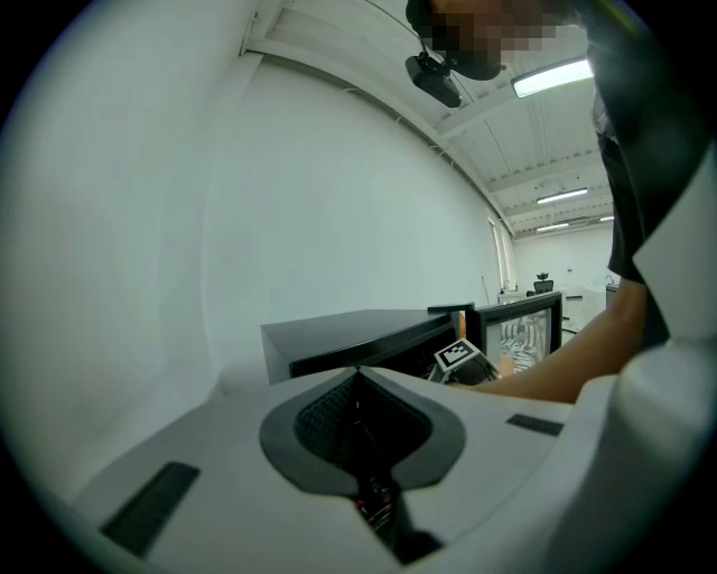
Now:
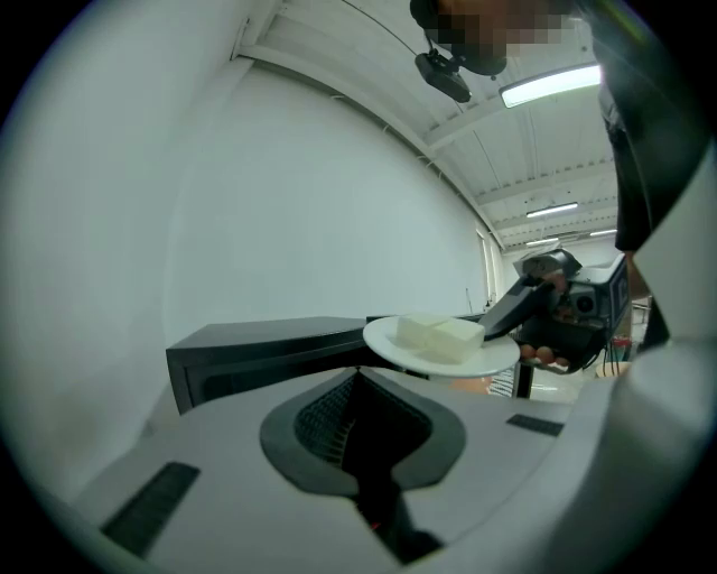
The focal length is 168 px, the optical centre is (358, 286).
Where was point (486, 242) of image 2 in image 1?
[497, 229]
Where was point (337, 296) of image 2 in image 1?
[370, 289]
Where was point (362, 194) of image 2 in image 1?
[384, 187]
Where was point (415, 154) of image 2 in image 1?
[426, 143]
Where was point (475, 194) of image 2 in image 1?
[486, 181]
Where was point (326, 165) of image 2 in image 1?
[349, 159]
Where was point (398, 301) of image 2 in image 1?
[422, 291]
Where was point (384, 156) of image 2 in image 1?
[400, 147]
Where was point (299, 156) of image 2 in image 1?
[322, 150]
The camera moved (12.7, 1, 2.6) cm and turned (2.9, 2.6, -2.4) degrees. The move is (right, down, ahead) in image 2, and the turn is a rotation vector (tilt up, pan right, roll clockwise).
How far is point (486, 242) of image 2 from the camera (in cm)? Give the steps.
Match in image 1: (497, 229)
Lens distortion: too large to triangulate
Estimated depth ~ 317.2 cm
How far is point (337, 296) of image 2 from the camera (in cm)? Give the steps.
Match in image 1: (370, 289)
Lens distortion: small
With the camera's turn undone = (370, 289) rotated by (-2.9, -2.6, 2.4) degrees = (362, 298)
Disparity in x = 362 - 337 = 25 px
Pixels from centre = 362 - 358 = 4 px
Depth = (focal length * move right - pixels from centre * move ahead) / disparity = (168 * 12.7 - 4 * 2.6) / 25 = (2133.6 - 10.4) / 25 = 2123.2 / 25 = 84.9 cm
